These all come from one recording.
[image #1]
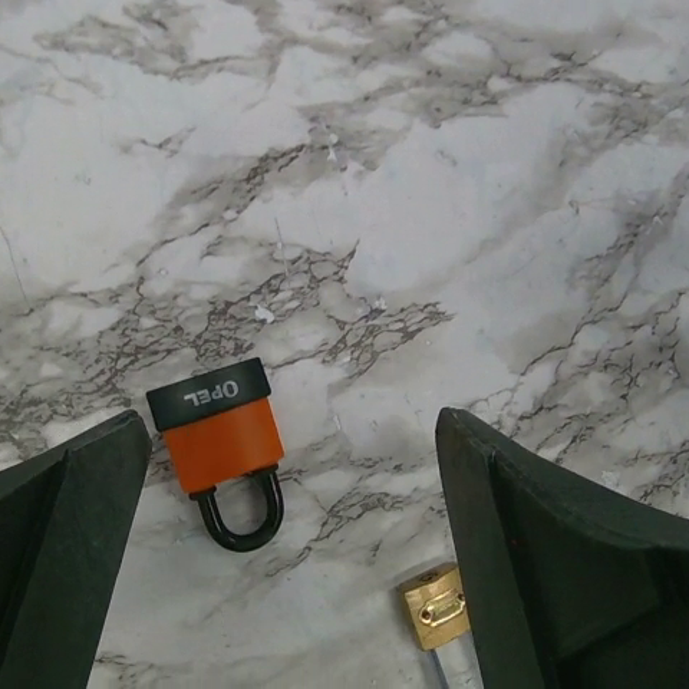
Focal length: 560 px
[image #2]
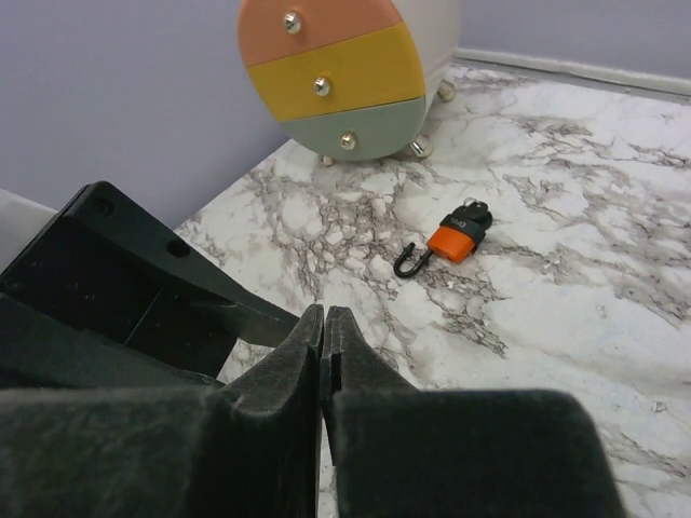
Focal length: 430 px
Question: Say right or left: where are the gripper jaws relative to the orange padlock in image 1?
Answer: right

